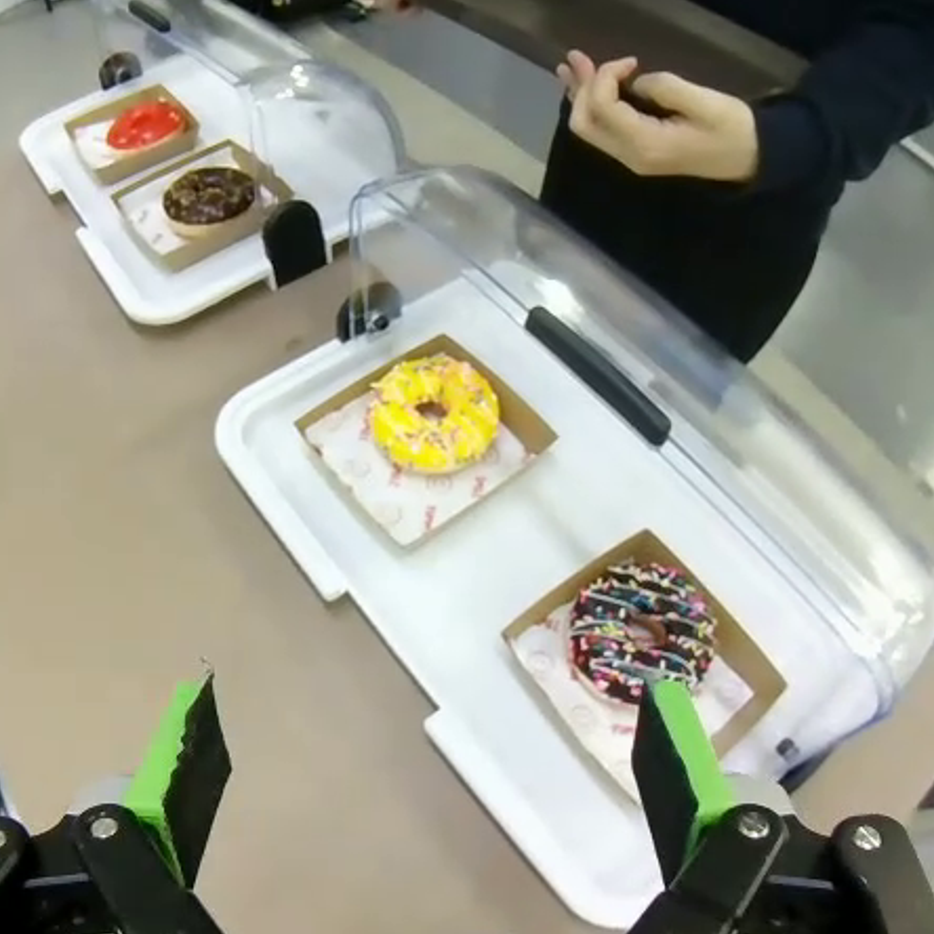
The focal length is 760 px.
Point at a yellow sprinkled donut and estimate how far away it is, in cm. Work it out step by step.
Location: (434, 409)
Opposite edges: (371, 430), (498, 401)
Size in pixels = sqrt((498 - 371)^2 + (430 - 401)^2) = 130 px
Real size ≈ 9.4 cm
Distance = focal length * real size / size in pixels = 760 * 9.4 / 130 = 55.0 cm
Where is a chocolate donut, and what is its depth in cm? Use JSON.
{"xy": [209, 196], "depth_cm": 68.5}
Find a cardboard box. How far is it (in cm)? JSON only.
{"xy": [139, 198], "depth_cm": 70.3}
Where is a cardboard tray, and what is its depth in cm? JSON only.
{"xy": [522, 419], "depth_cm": 55.0}
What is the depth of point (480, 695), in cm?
46.4
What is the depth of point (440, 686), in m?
0.466
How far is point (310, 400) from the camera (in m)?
0.575
